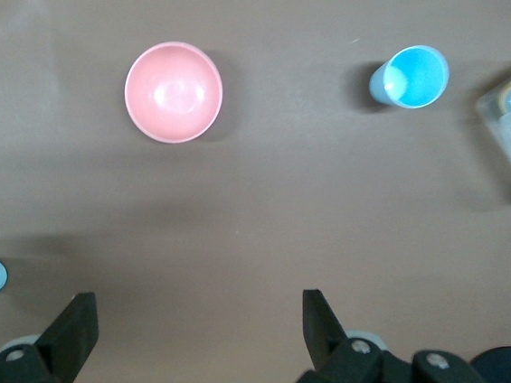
What's the distance to the blue cup near (412, 79) from the camera position?
Options: 102.7 cm | 11.3 cm | 23.5 cm | 49.1 cm
49.1 cm
What's the distance to the pink bowl from the camera position?
Options: 25.0 cm | 51.1 cm
51.1 cm
Does the pink bowl surpass 8 cm in width?
Options: No | Yes
Yes
